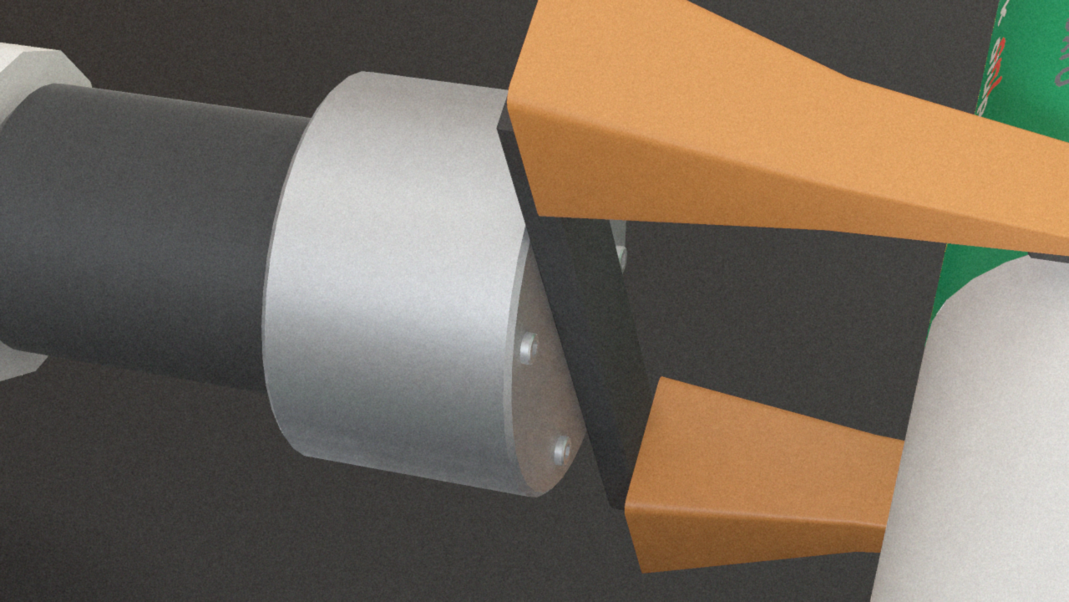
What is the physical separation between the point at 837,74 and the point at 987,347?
0.145 feet

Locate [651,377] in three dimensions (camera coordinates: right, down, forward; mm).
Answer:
(26, 17, 507)

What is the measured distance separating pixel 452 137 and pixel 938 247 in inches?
9.19

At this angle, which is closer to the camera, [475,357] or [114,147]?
[475,357]

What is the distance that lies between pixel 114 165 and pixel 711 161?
0.113m

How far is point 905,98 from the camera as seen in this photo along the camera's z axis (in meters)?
0.306

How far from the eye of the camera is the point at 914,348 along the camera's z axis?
1.698 feet

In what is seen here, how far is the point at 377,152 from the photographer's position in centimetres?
34.7

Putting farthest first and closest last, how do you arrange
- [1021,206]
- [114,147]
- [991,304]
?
[114,147] → [991,304] → [1021,206]

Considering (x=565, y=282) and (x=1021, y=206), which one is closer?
(x=1021, y=206)

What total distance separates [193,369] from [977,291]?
129mm

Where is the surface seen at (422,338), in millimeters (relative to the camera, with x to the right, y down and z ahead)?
(-17, 6, 339)

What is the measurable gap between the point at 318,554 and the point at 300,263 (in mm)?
127

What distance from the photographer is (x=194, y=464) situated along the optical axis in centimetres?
48.0

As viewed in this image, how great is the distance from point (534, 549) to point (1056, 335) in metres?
0.175

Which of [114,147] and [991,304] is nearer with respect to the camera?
[991,304]

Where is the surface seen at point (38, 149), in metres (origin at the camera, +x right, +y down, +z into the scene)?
(-0.081, -0.025, 0.369)

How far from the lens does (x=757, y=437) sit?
399 mm

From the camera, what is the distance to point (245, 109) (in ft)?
1.237

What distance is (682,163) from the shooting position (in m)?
0.300

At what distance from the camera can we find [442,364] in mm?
340

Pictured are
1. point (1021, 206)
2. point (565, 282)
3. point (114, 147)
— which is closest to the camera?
point (1021, 206)

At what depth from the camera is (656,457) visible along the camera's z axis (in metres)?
0.401
